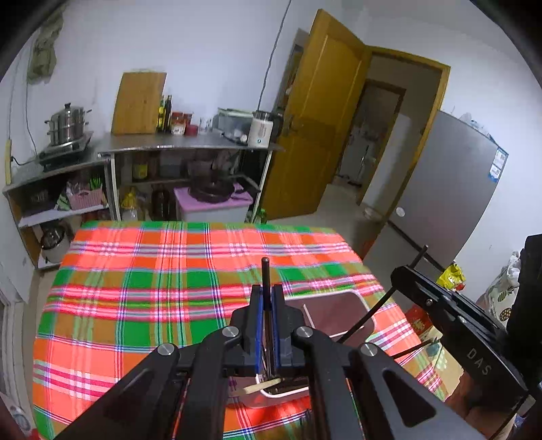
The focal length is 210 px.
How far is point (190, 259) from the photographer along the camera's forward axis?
40.6 cm

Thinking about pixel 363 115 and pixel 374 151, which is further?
pixel 374 151

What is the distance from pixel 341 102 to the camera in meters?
1.489

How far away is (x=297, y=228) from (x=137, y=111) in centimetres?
127.3

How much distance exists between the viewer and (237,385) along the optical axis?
0.232 m

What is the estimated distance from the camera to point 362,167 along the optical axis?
355.8cm

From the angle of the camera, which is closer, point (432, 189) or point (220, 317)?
point (220, 317)

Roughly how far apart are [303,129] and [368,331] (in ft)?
5.200

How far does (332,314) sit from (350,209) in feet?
9.009

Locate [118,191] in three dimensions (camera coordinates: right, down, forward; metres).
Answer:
(-0.964, -0.289, 1.060)

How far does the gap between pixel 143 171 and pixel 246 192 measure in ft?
2.575

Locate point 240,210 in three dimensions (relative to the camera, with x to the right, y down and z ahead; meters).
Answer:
(-0.199, -0.190, 1.468)

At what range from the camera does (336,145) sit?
182.0 centimetres

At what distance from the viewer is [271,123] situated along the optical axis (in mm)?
1188

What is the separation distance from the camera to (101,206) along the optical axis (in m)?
0.853

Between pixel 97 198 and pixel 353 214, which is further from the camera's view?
pixel 353 214

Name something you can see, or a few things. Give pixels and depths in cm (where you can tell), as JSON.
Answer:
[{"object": "pink tray", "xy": [339, 311], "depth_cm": 25.4}, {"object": "pale chopstick", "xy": [257, 388]}, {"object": "black chopstick", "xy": [265, 274]}, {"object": "plaid table", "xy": [136, 288], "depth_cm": 29.8}]

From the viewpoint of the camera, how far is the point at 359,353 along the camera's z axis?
0.207 ft
